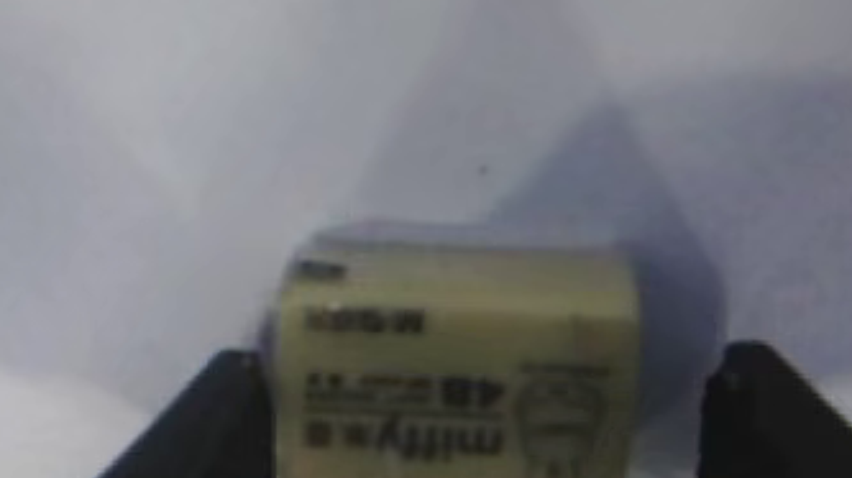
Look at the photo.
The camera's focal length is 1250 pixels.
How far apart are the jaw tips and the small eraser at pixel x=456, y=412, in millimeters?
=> It's 10 mm.
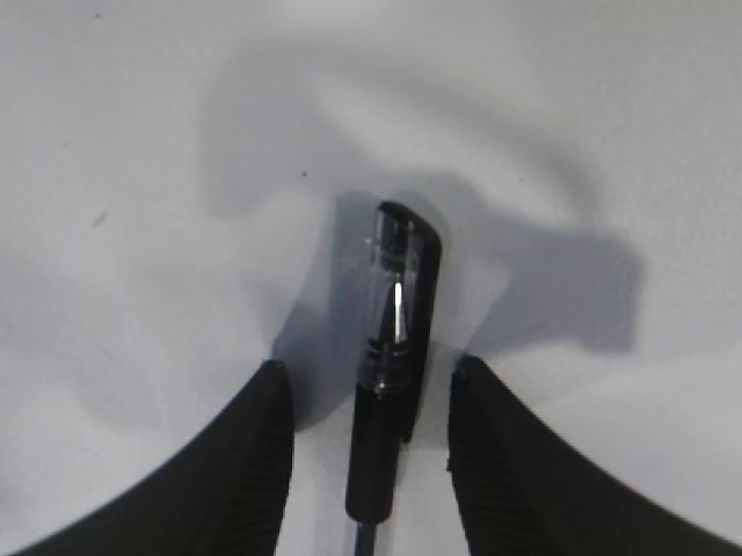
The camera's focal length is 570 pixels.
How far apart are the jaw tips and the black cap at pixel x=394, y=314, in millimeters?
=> It's 20 mm.
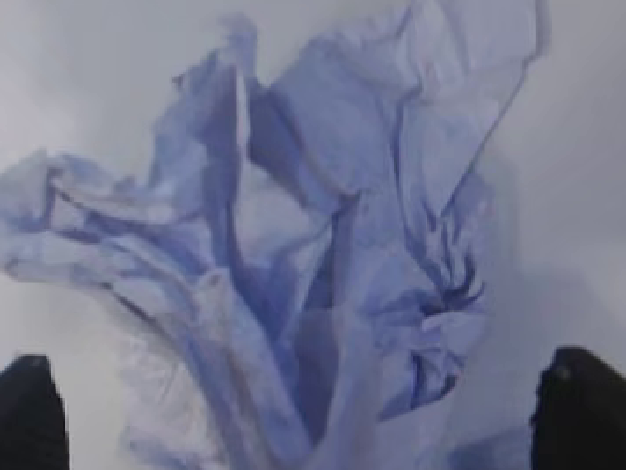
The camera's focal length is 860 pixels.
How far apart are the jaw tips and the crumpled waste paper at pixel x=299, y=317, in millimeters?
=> It's 9 mm.
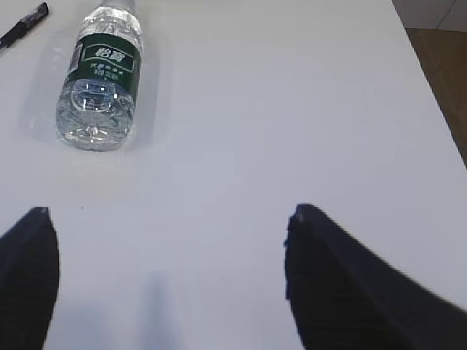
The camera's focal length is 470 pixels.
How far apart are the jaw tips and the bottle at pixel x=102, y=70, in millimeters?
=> It's 265 mm.
